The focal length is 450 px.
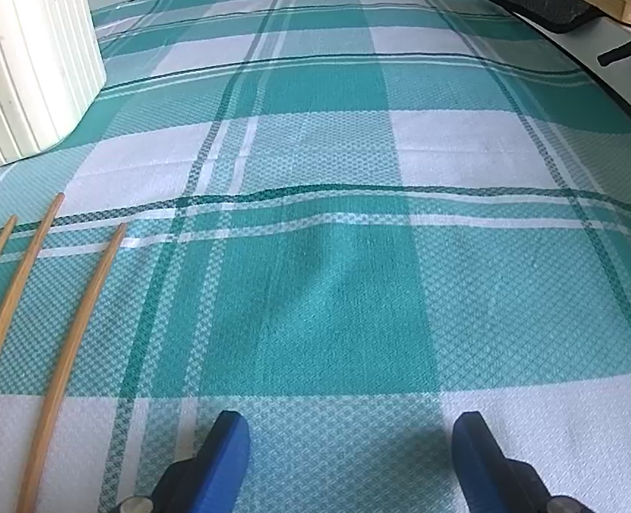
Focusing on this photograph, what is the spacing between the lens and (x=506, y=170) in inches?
7.95

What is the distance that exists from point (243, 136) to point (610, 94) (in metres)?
0.264

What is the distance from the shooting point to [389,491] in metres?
0.106

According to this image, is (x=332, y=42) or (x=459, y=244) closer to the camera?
(x=459, y=244)

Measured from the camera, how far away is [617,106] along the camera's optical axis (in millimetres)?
259

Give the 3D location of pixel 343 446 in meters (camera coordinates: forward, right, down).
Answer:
(0.116, 0.007, 0.052)

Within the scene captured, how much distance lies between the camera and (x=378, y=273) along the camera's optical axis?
0.159m

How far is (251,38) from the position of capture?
1.206 ft

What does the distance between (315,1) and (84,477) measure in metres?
0.505

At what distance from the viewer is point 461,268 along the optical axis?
15.9 cm

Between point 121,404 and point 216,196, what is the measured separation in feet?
0.337

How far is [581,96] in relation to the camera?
0.269m

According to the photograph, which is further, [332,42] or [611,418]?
[332,42]

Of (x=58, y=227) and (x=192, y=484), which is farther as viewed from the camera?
(x=58, y=227)

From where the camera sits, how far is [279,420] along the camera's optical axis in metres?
0.123

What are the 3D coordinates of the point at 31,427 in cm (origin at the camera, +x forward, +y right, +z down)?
(12.3, -9.9, 5.5)

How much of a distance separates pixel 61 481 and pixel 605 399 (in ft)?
0.567

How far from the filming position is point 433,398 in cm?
12.3

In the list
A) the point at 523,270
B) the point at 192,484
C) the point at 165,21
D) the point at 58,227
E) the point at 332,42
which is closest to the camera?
the point at 192,484

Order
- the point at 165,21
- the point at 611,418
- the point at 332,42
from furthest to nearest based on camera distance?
the point at 165,21
the point at 332,42
the point at 611,418

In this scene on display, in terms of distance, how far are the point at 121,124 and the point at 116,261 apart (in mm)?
136

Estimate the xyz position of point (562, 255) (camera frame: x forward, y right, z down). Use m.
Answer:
(0.161, 0.098, -0.002)

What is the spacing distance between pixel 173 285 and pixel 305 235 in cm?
5.5
